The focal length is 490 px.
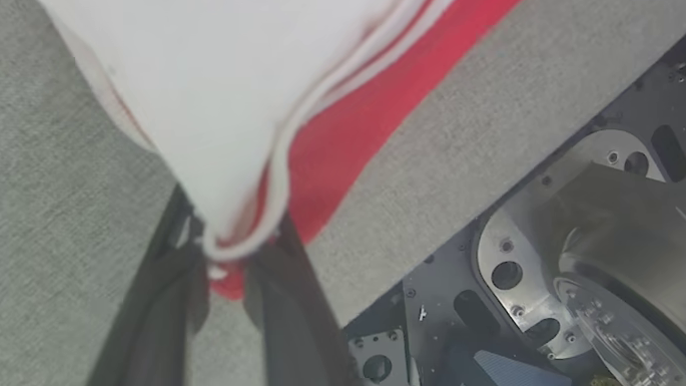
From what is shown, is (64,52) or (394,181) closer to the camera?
(64,52)

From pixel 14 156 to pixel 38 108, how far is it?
1.5 centimetres

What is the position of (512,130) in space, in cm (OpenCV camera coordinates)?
(5.5, -2.1, 17.4)

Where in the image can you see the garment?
(231, 0)

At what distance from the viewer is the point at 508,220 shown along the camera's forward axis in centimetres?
44.3

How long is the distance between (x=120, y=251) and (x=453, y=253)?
0.343m

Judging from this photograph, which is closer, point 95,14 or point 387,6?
point 95,14

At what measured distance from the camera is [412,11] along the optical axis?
0.439 feet

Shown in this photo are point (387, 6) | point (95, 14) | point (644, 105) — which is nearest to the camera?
point (95, 14)

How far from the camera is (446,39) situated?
0.470ft

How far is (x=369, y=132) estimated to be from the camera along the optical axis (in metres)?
0.147

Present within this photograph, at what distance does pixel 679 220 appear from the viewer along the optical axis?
374mm

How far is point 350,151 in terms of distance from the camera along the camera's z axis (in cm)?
14.7

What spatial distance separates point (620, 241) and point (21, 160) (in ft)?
1.275

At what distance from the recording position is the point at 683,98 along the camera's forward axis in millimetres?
483

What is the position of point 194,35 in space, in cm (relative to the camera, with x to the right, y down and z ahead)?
(-3.6, -3.9, 11.6)

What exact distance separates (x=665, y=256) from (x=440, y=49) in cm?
29.1

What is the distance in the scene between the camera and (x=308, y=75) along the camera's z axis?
128 millimetres
